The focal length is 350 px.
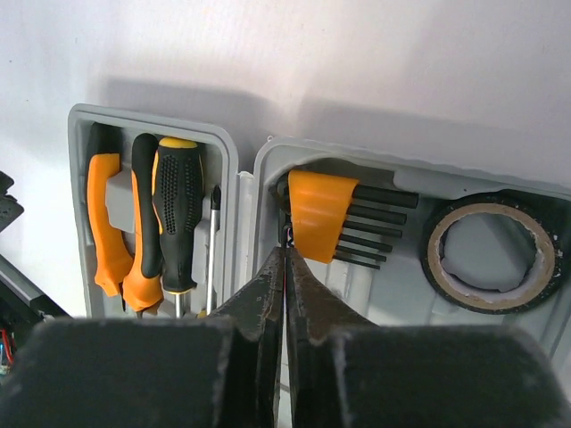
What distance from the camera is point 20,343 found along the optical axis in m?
0.339

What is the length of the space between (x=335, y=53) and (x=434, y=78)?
0.041m

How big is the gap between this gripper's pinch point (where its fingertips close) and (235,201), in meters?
0.031

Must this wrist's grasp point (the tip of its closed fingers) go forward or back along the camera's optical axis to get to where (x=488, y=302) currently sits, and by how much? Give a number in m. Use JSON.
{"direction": "back", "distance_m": 0.028}

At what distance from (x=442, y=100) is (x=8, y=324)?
0.425m

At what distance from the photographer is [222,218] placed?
0.161 metres

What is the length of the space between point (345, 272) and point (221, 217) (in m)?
0.062

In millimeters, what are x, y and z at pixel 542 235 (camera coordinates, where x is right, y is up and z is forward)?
(81, -7, 110)

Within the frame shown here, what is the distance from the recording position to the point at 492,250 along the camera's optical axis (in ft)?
0.399

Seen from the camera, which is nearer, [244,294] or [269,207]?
[244,294]

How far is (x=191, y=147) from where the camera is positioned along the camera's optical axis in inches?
6.55

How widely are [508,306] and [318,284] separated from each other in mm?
71

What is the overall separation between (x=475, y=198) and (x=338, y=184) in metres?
0.047

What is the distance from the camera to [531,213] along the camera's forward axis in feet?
0.361

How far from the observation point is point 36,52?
232 mm

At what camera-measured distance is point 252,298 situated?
0.090 meters

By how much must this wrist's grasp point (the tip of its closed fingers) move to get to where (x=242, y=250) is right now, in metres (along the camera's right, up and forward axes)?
(-0.020, 0.000, 0.013)

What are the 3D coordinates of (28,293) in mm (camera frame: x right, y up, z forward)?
(-246, -76, 326)

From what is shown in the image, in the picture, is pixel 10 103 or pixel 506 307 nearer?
pixel 506 307

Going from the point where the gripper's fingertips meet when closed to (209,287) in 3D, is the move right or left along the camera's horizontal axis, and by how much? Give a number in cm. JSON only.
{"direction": "left", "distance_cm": 4.0}

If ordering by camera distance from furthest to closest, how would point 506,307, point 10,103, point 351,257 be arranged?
point 10,103 → point 351,257 → point 506,307

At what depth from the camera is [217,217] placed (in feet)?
0.561

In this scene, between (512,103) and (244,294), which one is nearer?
(244,294)

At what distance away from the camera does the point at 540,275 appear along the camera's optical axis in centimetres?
11.3

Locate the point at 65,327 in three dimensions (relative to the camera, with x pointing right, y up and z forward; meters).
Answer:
(-0.022, -0.011, 0.034)

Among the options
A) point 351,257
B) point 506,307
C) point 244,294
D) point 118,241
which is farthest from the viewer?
point 118,241

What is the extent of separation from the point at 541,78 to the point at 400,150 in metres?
0.050
